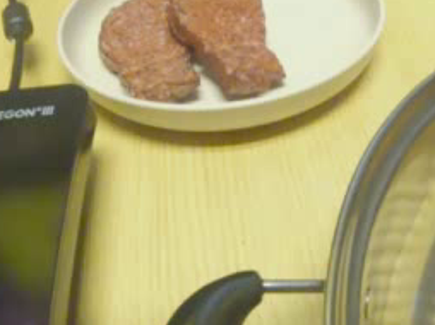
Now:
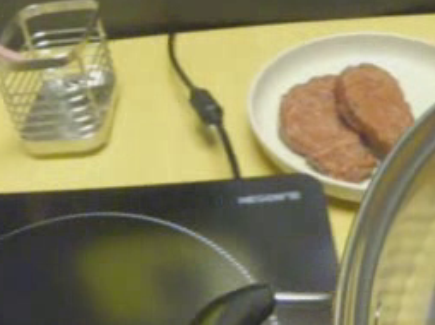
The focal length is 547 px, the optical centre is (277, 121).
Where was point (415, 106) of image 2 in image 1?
[276, 27]
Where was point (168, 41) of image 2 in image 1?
out of view
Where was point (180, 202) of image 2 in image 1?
out of view
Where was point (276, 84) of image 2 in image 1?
out of view
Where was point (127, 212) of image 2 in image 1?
out of view
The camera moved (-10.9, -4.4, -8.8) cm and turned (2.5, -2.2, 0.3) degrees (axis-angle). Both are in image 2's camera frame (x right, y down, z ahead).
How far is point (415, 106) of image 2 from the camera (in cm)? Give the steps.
Match in image 1: (276, 27)
Lens distortion: too large to triangulate
Depth by eye ≈ 47.4 cm
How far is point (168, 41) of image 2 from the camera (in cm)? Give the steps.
Match in image 1: out of view, so can't triangulate
Depth by eye ≈ 56.8 cm
